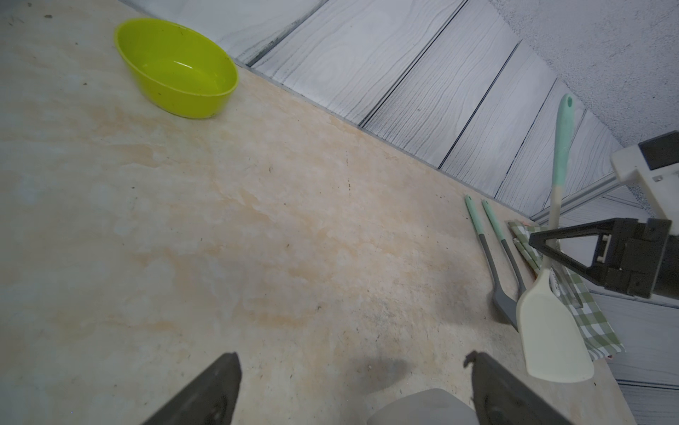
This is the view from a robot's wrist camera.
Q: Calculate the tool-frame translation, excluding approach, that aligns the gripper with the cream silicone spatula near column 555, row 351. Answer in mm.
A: It's 232 millimetres right and 149 millimetres down.
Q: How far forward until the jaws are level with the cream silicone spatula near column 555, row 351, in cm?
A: Around 11.4 centimetres to go.
